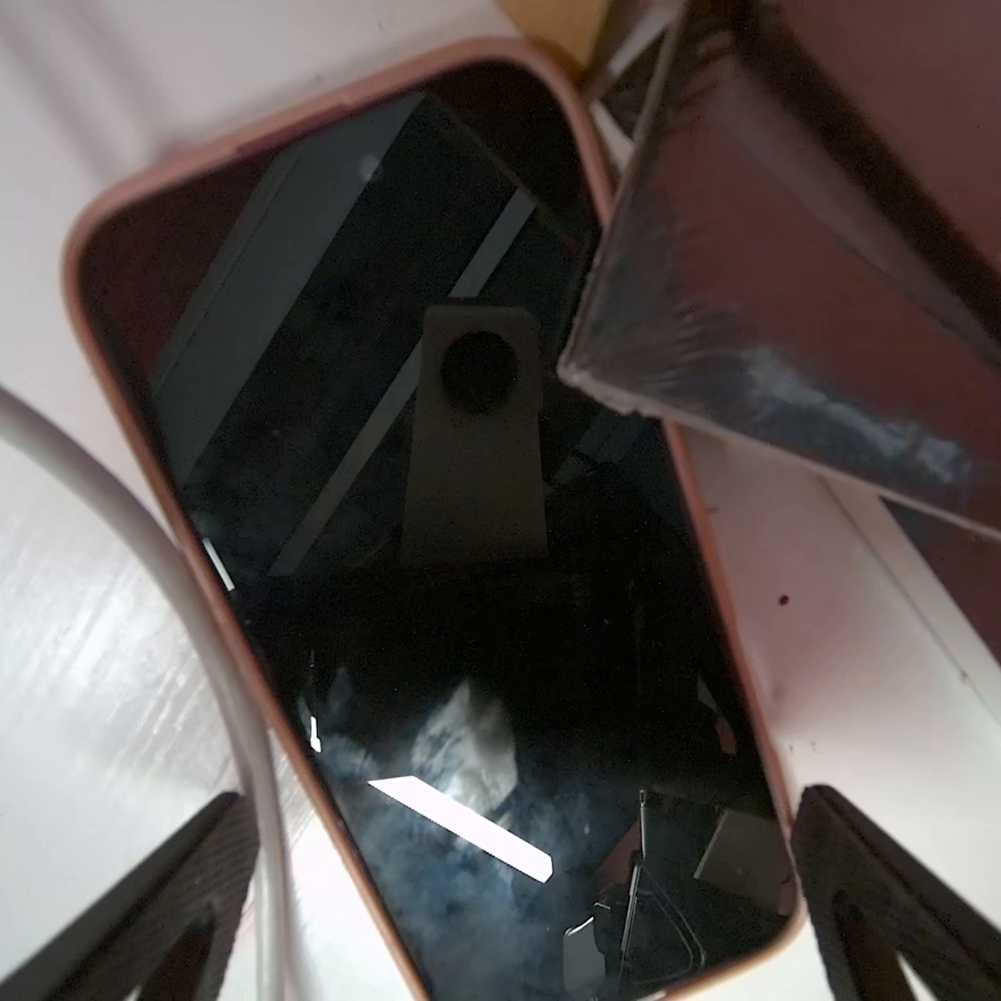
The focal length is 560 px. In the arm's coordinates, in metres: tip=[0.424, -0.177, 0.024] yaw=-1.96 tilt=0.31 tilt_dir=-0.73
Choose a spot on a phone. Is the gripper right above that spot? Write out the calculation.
Phone: at (439, 536)
Where the gripper would land: (524, 808)
Error right in the picture ≈ -0.013 m
Error up in the picture ≈ 0.044 m
Picture right, in the arm's axes = (cos(yaw), sin(yaw)) = (cos(-1.96), sin(-1.96)) = (-0.379, -0.925)
Picture up, in the arm's axes = (-sin(yaw), cos(yaw)) = (0.925, -0.379)
Move = error right · picture right + error up · picture up = -0.013 · (-0.379, -0.925) + 0.044 · (0.925, -0.379) = (0.046, -0.005) m
New position = tip + move = (0.424, -0.177) + (0.046, -0.005) = (0.470, -0.182) m
Length of the move = √(0.046² + (-0.005)²) = 0.046 m
Lined up (within 0.02 m)? 0.046 ≥ 0.02, so no
